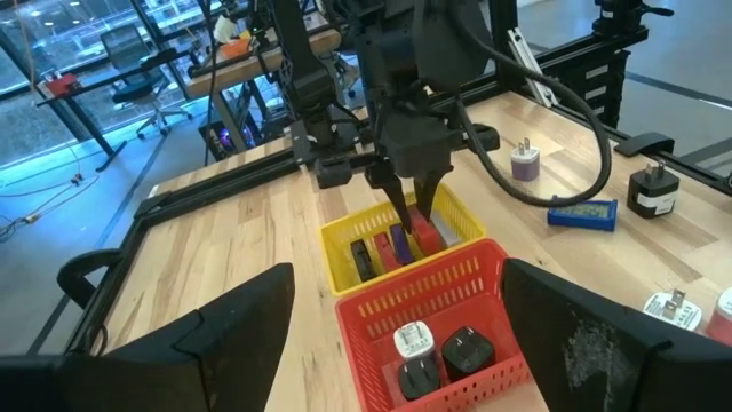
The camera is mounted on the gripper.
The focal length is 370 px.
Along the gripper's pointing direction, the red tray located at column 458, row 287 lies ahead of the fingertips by 7.9 in.
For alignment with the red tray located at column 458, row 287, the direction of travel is right.
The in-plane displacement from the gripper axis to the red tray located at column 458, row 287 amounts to 2.8 in to the right and 5.1 in down.
